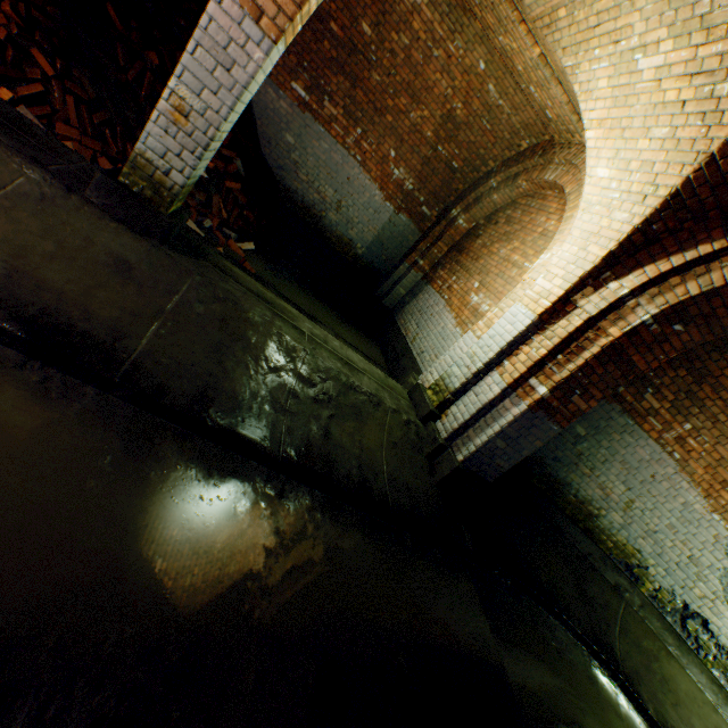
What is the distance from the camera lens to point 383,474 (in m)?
3.76

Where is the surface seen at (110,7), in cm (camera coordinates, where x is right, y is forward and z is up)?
(-333, 479, 469)

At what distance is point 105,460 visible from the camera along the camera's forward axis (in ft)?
6.66

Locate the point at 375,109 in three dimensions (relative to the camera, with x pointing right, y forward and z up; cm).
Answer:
(23, 702, 491)

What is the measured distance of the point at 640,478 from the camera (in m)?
5.36

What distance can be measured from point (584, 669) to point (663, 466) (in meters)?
2.91

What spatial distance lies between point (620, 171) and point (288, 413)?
4214mm

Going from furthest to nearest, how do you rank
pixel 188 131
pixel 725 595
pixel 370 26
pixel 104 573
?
pixel 370 26 → pixel 725 595 → pixel 188 131 → pixel 104 573

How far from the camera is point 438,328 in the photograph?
669 centimetres

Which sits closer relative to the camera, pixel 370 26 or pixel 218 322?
pixel 218 322

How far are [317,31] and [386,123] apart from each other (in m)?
1.82

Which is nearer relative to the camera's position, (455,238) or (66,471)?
(66,471)

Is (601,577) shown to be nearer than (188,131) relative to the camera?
No

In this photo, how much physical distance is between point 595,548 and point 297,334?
221 inches

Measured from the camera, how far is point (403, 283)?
8.36 metres

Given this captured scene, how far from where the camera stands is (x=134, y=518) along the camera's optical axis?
1.92m

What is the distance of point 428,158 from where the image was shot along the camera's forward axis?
24.8 feet

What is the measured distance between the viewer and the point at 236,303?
3438mm

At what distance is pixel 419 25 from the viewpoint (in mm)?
5859

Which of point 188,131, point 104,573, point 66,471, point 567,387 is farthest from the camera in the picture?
point 567,387

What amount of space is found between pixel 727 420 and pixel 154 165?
721 cm

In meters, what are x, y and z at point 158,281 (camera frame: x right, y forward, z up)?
(-1.71, 3.03, 0.69)

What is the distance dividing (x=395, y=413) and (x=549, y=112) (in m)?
5.22
